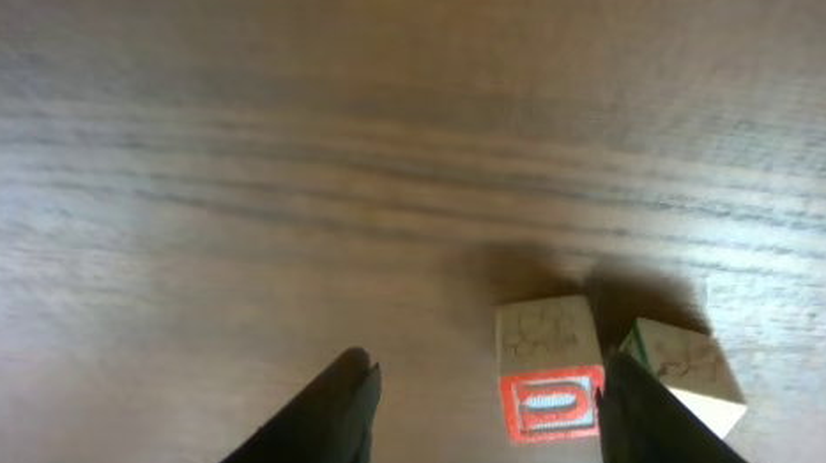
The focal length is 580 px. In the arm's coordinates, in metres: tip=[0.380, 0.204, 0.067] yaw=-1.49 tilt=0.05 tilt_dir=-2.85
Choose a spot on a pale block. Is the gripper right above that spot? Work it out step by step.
Pale block: pixel (680, 354)
Going straight down, the gripper lands at: (483, 168)
Error right in the image ~ 0.061 m
Error up in the image ~ -0.058 m
Image right, in the arm's axes = (cos(yaw), sin(yaw)) = (cos(-1.49), sin(-1.49)) = (0.081, -0.997)
Image up, in the arm's axes = (-sin(yaw), cos(yaw)) = (0.997, 0.081)
Move = error right * image right + error up * image up = 0.061 * (0.081, -0.997) + (-0.058) * (0.997, 0.081) = (-0.053, -0.066) m
New position = tip + move = (0.380, 0.204) + (-0.053, -0.066) = (0.327, 0.138) m
Distance to move = sqrt((-0.053)**2 + (-0.066)**2) = 0.085 m
Lined up (within 0.02 m)? 0.085 >= 0.02, so no
